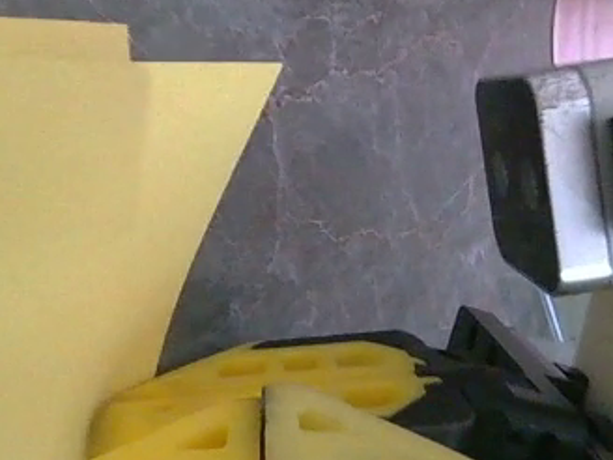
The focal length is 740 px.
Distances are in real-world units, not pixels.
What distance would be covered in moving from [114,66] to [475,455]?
0.329ft

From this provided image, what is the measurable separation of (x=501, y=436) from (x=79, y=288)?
83 mm

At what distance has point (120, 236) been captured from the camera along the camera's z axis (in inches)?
5.73

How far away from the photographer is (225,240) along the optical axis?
17.6 cm

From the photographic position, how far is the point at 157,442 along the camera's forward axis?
0.255ft

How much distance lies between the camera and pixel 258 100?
0.183m

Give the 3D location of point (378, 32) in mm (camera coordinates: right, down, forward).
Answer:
(23, -64, 235)

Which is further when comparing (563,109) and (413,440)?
(563,109)

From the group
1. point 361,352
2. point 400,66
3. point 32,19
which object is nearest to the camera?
point 32,19

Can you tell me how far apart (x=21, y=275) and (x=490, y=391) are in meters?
0.091

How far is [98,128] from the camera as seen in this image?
13.8 cm

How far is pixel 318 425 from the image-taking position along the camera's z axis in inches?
3.30

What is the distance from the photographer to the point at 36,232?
0.129 meters

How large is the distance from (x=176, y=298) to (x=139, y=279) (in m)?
0.014

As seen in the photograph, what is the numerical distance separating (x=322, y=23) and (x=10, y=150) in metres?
0.111

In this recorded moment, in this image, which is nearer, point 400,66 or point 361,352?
point 361,352

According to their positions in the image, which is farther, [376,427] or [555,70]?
[555,70]

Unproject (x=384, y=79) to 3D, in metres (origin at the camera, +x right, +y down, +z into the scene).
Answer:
(0.025, -0.050, 0.240)

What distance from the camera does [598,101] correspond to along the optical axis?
0.133m

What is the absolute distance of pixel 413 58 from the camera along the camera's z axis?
0.843ft

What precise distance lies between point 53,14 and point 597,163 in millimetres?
103

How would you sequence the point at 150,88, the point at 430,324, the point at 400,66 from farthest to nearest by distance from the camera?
the point at 430,324, the point at 400,66, the point at 150,88

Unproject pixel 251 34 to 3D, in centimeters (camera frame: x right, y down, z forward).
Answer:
(-1.4, -4.9, 18.0)
